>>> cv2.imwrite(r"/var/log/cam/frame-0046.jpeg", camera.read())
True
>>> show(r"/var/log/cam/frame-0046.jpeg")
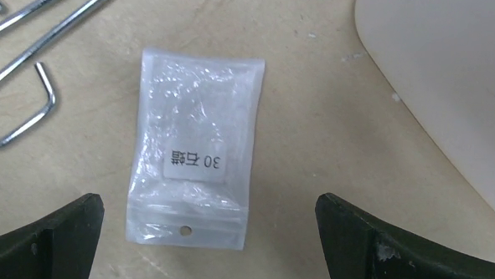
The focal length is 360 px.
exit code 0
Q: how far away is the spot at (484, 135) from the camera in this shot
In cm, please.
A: 15.8 centimetres
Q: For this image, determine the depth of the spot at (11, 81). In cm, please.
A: 16.6 centimetres
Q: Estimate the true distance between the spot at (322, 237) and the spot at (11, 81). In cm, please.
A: 16.0 centimetres
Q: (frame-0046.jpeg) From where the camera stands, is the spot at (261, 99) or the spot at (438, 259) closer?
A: the spot at (438, 259)
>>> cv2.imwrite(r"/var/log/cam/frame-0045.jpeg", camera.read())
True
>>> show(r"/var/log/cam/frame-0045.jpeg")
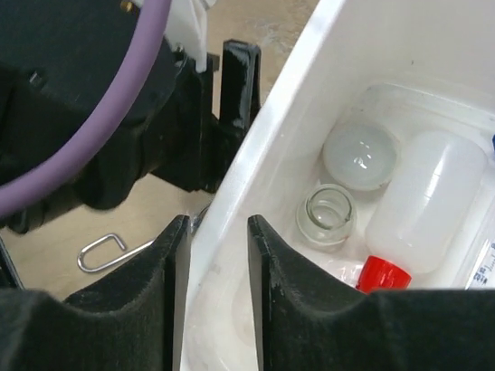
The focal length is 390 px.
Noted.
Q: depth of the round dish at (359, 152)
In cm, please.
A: 34.8 centimetres
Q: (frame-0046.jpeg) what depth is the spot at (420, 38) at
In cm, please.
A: 15.8 centimetres
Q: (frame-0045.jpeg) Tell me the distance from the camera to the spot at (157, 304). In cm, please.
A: 7.5 centimetres
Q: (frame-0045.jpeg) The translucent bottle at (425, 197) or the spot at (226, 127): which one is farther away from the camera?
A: the translucent bottle at (425, 197)
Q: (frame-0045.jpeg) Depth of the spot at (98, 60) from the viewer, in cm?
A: 12.0 centimetres
